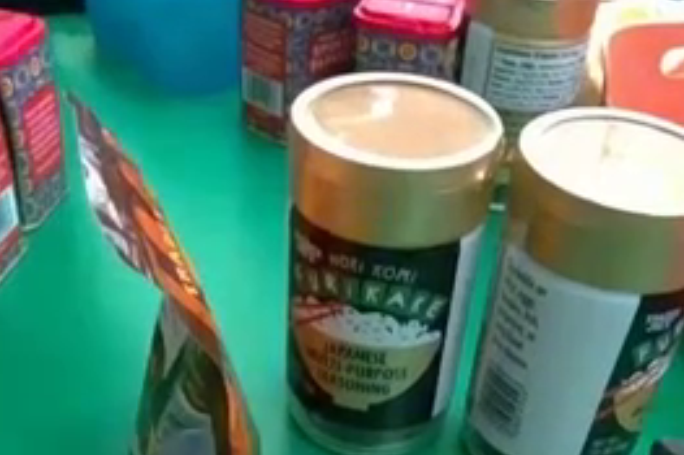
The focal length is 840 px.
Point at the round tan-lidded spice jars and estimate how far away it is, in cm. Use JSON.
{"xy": [570, 315], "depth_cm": 22.0}
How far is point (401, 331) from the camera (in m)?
0.239
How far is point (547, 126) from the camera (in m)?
0.228
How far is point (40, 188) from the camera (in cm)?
36.2
